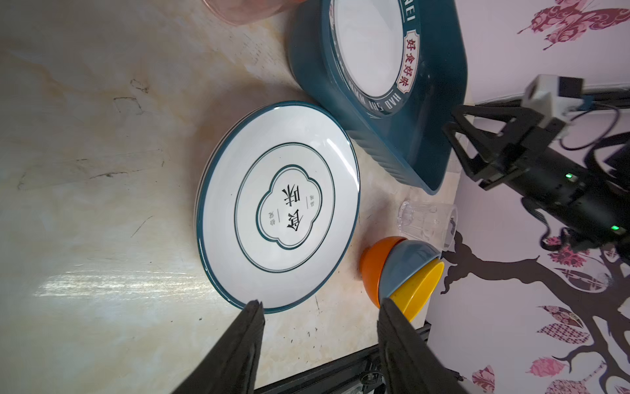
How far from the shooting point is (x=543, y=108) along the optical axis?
273mm

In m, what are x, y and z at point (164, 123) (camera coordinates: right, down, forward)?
(-0.113, -0.045, 0.163)

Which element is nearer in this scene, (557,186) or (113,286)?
(113,286)

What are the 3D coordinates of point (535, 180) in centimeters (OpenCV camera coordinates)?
(24.9, -0.8, 25.2)

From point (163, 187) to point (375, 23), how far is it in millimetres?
285

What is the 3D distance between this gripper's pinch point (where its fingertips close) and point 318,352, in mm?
301

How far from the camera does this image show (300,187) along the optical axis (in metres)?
0.25

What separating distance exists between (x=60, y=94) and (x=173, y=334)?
180mm

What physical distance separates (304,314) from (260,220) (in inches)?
6.25

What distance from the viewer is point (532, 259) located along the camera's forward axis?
0.63m

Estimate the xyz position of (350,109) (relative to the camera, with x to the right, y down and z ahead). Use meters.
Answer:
(0.032, -0.072, 0.216)

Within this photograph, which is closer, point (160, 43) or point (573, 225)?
point (160, 43)

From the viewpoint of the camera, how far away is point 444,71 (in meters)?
0.41

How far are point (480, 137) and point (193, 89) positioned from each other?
30.5cm

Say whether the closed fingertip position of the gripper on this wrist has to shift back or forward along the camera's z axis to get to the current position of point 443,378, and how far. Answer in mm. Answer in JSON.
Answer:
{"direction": "back", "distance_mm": 37}

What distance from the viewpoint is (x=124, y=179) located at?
151 mm

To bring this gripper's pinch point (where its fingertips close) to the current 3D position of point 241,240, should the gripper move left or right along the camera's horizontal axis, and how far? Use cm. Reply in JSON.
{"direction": "left", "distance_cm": 7.2}

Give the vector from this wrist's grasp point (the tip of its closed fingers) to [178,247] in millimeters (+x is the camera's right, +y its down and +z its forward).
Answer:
(-115, -5, 88)

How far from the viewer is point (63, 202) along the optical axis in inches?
5.24

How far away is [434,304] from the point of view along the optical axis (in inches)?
29.81

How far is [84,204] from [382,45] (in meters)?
0.33

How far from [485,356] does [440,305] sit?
0.508 ft

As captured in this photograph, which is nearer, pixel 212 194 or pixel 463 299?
pixel 212 194

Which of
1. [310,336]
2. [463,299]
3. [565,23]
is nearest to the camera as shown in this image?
[310,336]

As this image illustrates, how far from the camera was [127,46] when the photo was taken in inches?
5.61

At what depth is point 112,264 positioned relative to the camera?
153 mm

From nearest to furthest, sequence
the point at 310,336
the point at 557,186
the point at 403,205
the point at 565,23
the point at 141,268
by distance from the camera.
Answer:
the point at 141,268 → the point at 557,186 → the point at 310,336 → the point at 403,205 → the point at 565,23
